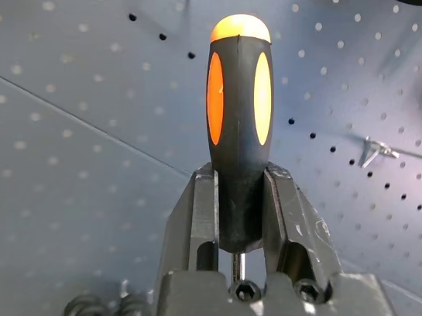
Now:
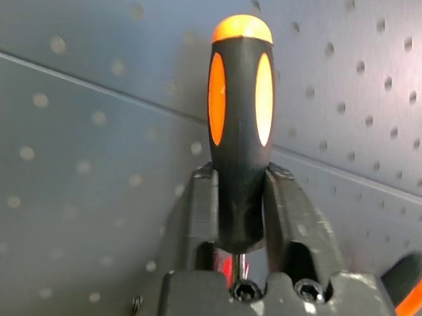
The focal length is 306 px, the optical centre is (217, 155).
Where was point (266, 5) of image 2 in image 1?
[345, 180]
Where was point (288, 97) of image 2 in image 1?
[347, 224]
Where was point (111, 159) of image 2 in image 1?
hidden
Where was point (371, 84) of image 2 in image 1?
[396, 223]
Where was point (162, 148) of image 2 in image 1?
hidden
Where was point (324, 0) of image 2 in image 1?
[376, 179]
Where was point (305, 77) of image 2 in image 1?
[358, 215]
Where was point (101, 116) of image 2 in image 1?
hidden
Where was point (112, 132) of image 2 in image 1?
hidden
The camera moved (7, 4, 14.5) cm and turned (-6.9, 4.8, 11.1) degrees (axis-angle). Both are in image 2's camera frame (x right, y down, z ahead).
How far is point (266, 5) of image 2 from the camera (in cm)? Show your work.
Same point in image 1: (345, 180)
Lens distortion: small
With the camera's turn undone = (345, 180) rotated by (6.9, -4.8, -11.1) degrees = (315, 121)
Parallax in y = 121 - 5 = 116 px
Pixels from centre = 121 - 155 = -34 px
Depth = (focal length * move down - pixels from centre * move ahead) / parallax = (306 * 4 - (-34) * 14.5) / 116 = (1224 - (-493)) / 116 = 1717 / 116 = 14.8 cm
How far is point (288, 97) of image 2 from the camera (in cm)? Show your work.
Same point in image 1: (347, 224)
Lens distortion: small
With the camera's turn undone = (347, 224) rotated by (6.9, -4.8, -11.1) degrees = (323, 162)
Parallax in y = 162 - 97 = 65 px
Pixels from centre = 162 - 155 = 7 px
Depth = (focal length * move down - pixels from centre * move ahead) / parallax = (306 * 4 - 7 * 14.5) / 65 = (1224 - 101.5) / 65 = 1122.5 / 65 = 17.3 cm
